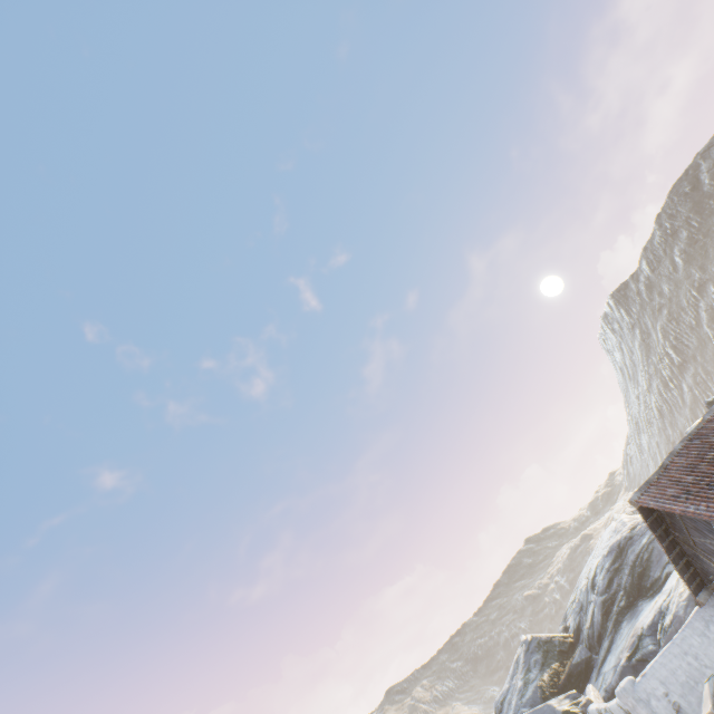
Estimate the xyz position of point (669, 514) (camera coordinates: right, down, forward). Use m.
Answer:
(10.68, 5.39, 12.19)

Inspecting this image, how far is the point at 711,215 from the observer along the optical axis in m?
79.6

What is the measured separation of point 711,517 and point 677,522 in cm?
228

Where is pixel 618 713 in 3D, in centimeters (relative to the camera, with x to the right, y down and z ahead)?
(946, 1289, 1291)

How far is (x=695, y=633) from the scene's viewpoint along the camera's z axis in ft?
40.1

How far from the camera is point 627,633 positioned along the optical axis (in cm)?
2081

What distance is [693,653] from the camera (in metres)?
12.0

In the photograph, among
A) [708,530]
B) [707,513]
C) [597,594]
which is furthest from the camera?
[597,594]

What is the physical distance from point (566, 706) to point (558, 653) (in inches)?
296

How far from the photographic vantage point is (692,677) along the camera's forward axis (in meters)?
11.6

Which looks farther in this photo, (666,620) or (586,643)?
(586,643)

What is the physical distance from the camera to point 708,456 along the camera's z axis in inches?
478

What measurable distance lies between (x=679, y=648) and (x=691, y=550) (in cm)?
331

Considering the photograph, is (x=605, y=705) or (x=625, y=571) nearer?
(x=605, y=705)

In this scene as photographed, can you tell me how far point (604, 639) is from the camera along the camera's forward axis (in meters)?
22.8

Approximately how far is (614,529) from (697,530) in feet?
69.0

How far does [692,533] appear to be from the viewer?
38.8 ft

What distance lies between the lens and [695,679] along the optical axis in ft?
38.0

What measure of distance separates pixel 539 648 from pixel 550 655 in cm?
71

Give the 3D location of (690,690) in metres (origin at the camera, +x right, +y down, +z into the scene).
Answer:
(10.73, 10.73, 11.50)

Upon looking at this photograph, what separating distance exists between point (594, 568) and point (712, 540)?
2002 cm

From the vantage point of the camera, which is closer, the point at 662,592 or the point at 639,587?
the point at 662,592

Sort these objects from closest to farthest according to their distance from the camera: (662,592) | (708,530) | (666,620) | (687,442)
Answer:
(708,530) < (687,442) < (666,620) < (662,592)
